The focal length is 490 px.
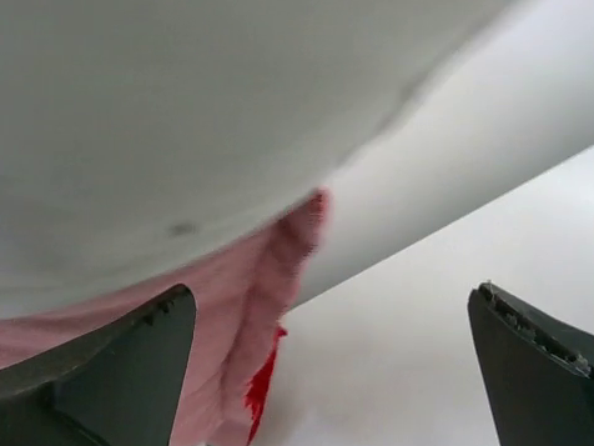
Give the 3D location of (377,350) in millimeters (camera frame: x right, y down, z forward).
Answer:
(94, 147, 563)

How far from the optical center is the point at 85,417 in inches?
3.42

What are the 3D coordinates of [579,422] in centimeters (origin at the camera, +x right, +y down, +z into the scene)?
(4.9, 3.4, 8.0)

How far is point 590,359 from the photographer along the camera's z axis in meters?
0.082

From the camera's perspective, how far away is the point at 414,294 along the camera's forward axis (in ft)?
1.992

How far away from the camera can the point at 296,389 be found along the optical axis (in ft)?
1.940

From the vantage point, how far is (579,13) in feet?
2.141

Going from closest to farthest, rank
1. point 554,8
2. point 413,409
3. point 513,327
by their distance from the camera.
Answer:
point 513,327
point 413,409
point 554,8

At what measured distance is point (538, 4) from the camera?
2.132 feet

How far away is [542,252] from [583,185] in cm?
12.8

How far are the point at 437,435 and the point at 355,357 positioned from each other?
0.158 m

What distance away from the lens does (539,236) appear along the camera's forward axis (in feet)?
1.840

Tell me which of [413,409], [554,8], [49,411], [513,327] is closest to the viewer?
[49,411]

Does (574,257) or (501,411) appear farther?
(574,257)

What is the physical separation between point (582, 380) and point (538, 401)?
21 millimetres

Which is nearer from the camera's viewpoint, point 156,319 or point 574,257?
point 156,319

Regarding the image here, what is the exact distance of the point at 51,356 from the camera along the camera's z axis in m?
0.096

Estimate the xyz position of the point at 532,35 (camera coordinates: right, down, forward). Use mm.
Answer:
(335, -267, 668)

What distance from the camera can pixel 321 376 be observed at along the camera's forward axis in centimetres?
58.3

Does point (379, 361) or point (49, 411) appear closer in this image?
point (49, 411)

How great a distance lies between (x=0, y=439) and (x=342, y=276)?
78.5 centimetres

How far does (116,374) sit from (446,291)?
526 mm

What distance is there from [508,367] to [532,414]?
0.015m
